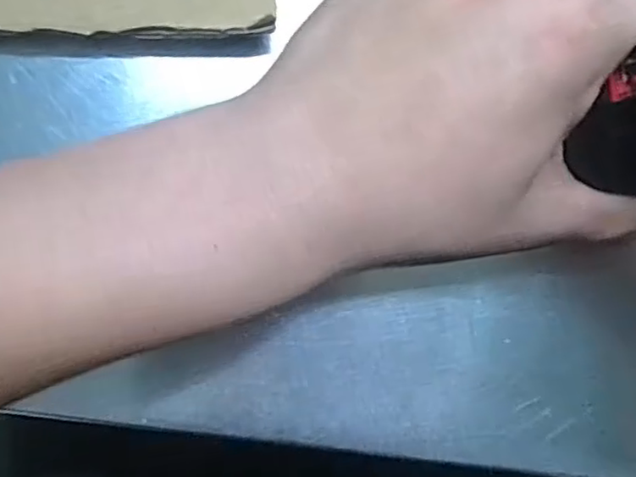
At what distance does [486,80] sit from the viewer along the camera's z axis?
14.8 centimetres

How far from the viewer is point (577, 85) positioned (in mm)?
153

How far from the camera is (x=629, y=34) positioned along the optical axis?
0.511 feet

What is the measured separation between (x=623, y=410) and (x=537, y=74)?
0.15 metres

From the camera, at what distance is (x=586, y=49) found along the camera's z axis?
15.0 centimetres

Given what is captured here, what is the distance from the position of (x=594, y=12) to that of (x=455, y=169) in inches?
2.00

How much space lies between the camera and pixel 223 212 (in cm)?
14.8

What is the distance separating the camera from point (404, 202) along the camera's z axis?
0.15 metres

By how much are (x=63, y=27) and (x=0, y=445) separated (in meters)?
0.41

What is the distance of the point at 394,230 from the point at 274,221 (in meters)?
0.03

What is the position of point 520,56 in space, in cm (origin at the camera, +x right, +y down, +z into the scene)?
(4.9, -4.5, 14.7)

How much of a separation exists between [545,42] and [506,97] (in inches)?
0.63

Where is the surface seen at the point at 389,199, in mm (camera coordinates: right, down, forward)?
(17, -11, 153)

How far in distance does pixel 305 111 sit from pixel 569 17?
6.8 cm

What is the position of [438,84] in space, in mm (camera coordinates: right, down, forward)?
(29, -38, 148)

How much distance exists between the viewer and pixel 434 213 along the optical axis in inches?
6.21

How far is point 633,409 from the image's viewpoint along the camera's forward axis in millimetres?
245

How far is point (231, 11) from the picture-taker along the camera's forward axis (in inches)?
7.25
